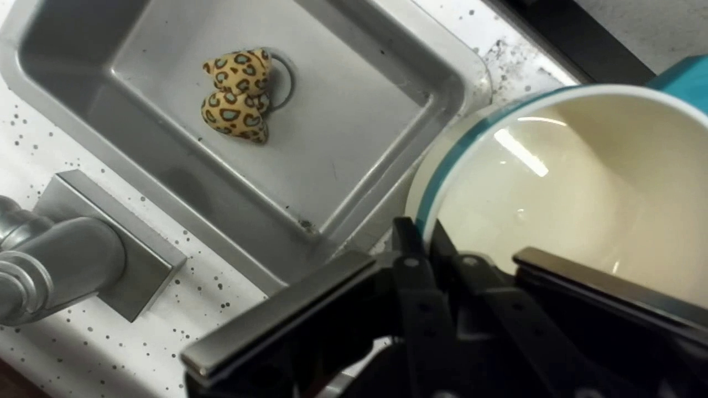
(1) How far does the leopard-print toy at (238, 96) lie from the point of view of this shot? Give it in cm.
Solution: 28.7 cm.
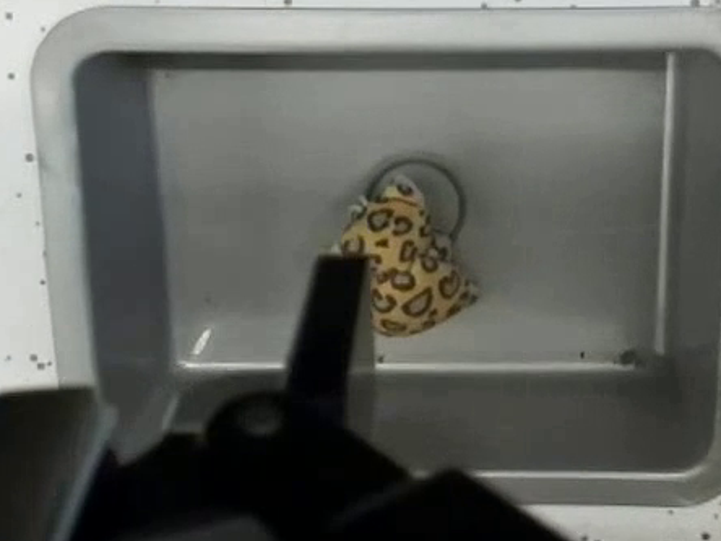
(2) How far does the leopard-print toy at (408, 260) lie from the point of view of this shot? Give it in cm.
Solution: 48.1 cm.
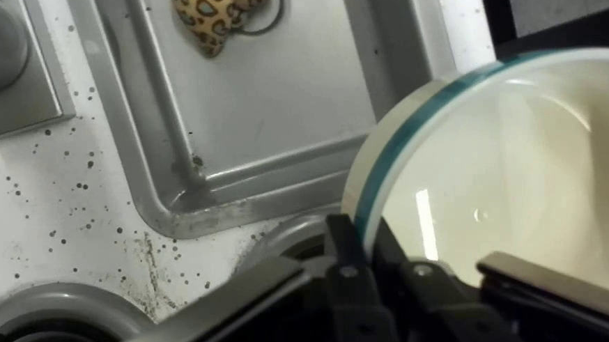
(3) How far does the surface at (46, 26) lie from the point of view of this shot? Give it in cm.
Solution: 28.0 cm.
